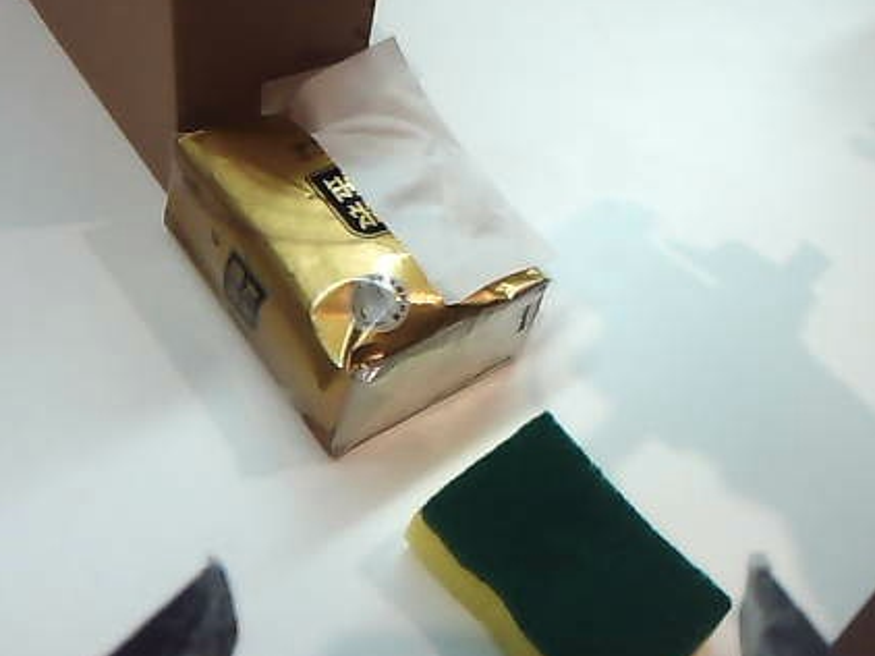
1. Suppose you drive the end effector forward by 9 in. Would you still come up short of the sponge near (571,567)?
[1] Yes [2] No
2
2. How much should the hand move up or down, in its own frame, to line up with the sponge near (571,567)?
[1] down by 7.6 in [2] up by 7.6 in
1
